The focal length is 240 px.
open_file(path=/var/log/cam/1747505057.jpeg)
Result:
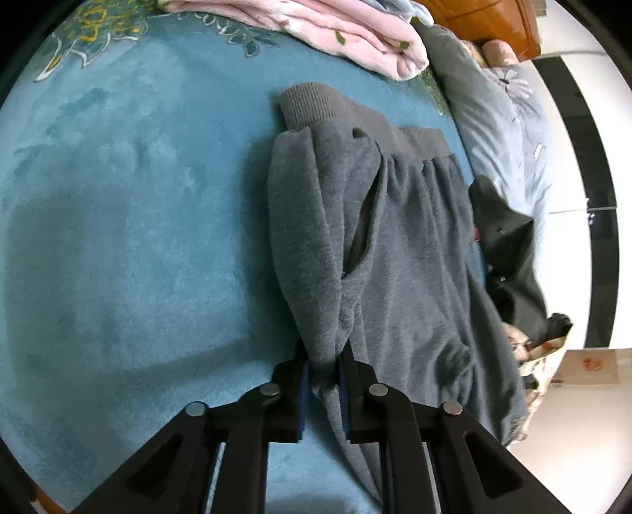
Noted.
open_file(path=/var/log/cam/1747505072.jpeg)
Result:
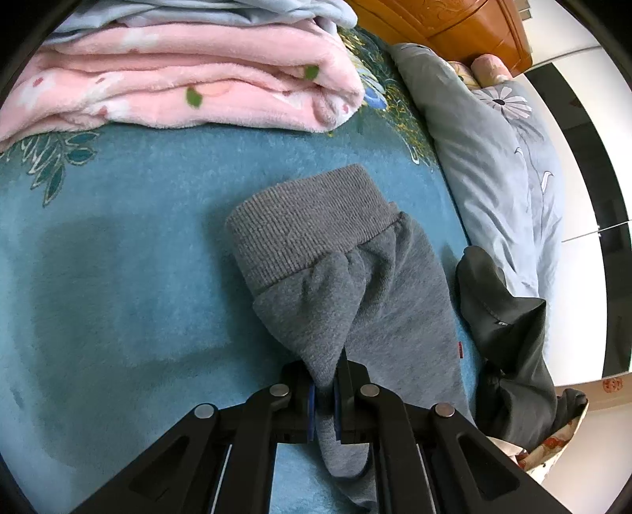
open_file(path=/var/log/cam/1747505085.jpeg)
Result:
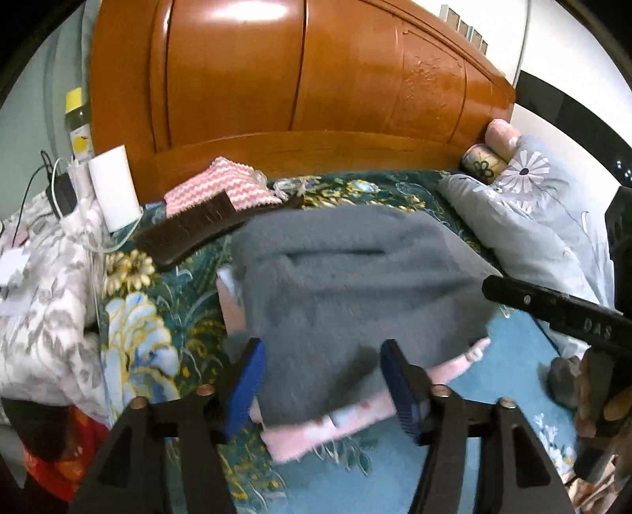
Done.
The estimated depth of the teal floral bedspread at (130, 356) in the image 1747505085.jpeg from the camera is 221 millimetres.
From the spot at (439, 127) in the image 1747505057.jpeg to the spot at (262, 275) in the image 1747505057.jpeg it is 406 millimetres.
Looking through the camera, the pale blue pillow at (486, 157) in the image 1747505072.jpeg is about 306 millimetres away.
